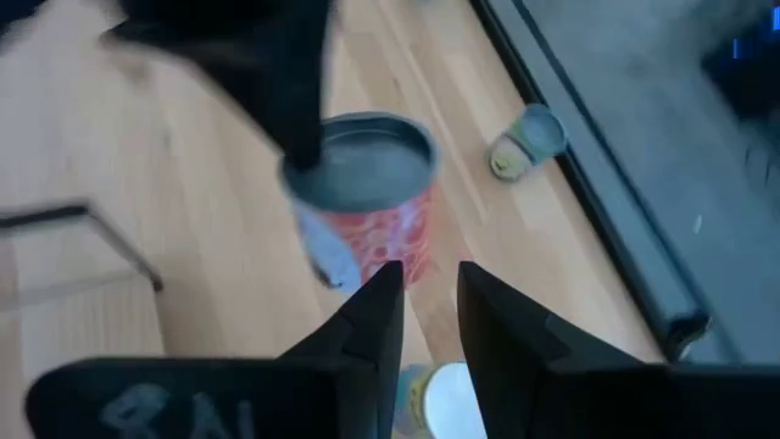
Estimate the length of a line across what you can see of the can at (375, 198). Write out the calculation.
Actual span ≈ 5.3 cm
Opposite edges: (293, 212), (429, 190)
Span in pixels = sqrt((429 - 293)^2 + (212 - 190)^2) = 138 px
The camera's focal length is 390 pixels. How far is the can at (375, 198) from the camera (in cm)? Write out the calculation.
Distance = focal length * actual span / span in pixels = 390 * 5.3 / 138 = 15.0 cm
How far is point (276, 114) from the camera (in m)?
0.144
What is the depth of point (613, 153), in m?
1.846
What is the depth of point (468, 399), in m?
0.309
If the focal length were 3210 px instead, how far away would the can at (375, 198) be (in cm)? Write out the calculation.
Distance = focal length * actual span / span in pixels = 3210 * 5.3 / 138 = 123.3 cm
